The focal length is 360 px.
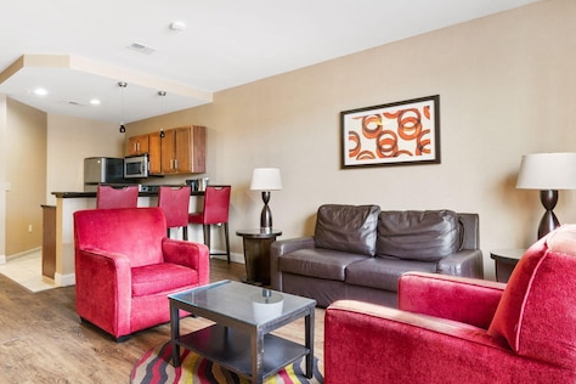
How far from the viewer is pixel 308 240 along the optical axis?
3764 millimetres

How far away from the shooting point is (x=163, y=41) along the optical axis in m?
3.55

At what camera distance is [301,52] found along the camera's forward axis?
13.0ft

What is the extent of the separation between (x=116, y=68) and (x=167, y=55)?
0.77 metres

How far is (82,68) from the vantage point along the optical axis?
3.84 metres

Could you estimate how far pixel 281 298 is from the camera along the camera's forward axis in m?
2.19

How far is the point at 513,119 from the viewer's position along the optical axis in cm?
314

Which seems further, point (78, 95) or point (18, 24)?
point (78, 95)

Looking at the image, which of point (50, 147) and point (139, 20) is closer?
point (139, 20)

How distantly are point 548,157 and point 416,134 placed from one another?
1.17 meters

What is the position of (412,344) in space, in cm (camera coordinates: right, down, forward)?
(40, 50, 122)

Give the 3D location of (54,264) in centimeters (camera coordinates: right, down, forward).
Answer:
(-260, 80, 388)

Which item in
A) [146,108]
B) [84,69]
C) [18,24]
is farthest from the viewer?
[146,108]

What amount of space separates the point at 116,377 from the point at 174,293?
22.8 inches

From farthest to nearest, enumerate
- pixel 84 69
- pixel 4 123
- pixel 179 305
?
pixel 4 123
pixel 84 69
pixel 179 305

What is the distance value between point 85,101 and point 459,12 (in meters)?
4.93

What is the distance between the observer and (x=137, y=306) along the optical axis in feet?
8.09

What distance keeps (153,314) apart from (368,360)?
5.89 ft

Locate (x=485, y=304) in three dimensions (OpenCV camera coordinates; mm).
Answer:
(847, 485, 1633)

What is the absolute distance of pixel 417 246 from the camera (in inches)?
125

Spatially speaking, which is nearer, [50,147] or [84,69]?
[84,69]

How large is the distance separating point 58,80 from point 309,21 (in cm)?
311

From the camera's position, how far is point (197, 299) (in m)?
2.12
